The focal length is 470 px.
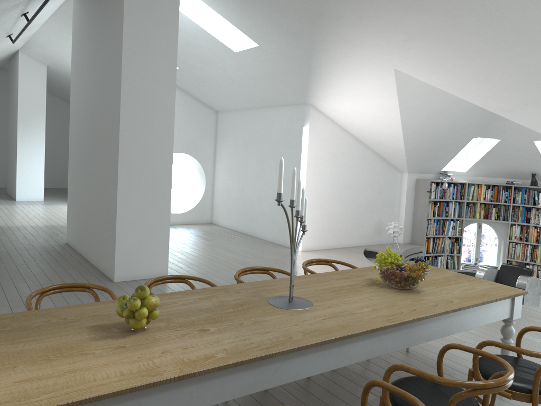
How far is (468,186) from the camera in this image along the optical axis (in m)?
9.93

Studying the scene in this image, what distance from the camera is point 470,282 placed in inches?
141

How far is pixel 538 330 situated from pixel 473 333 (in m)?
1.93

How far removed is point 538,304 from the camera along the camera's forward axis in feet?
25.9

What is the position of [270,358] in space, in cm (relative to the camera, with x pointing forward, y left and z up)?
(208, 0, -75)

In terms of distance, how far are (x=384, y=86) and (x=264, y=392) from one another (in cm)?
459

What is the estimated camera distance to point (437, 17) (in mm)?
4699

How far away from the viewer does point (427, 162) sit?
9377mm

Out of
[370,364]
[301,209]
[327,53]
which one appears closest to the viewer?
[301,209]

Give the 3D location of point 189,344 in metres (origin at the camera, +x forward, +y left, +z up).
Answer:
(2.11, 0.36, -0.70)

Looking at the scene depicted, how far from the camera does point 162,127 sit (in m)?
5.97

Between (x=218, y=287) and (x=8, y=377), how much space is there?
4.79 feet

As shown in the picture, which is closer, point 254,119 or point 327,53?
point 327,53

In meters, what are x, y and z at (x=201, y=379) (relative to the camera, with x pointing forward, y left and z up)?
(1.92, 0.28, -0.78)

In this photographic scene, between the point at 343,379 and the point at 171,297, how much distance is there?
1.61 metres

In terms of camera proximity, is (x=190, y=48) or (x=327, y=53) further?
(x=190, y=48)

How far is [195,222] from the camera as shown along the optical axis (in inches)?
426

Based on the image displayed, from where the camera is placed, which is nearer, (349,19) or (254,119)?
(349,19)

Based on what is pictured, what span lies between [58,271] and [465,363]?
4917mm

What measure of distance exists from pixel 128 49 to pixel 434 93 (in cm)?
428

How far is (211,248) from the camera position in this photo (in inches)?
321

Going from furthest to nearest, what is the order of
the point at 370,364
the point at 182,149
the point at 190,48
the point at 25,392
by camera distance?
1. the point at 182,149
2. the point at 190,48
3. the point at 370,364
4. the point at 25,392

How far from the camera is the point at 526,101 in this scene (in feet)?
18.0
